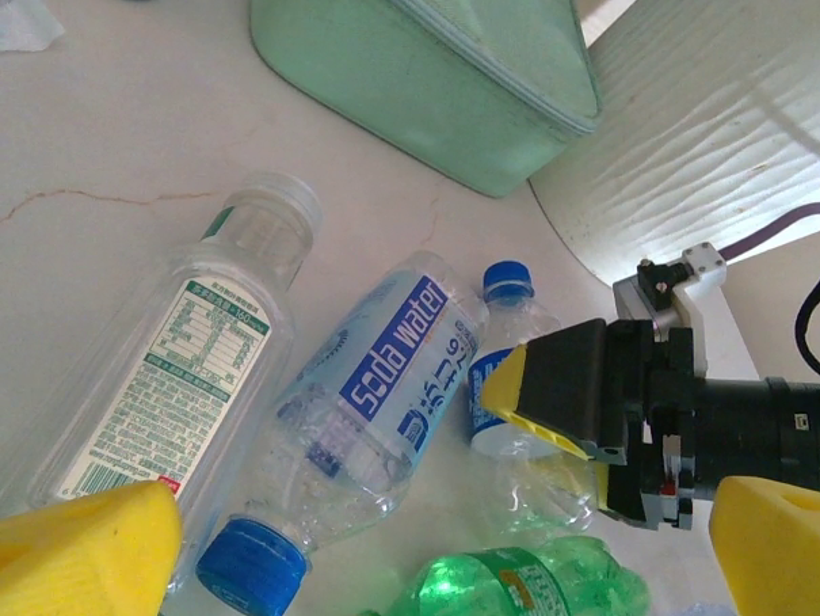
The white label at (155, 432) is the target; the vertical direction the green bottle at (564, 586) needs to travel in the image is up.
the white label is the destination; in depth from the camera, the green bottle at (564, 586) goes closer
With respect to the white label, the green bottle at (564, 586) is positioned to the right in the frame.
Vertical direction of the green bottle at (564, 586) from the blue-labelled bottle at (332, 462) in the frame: down
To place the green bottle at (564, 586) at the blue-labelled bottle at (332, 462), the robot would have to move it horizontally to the left in the image.
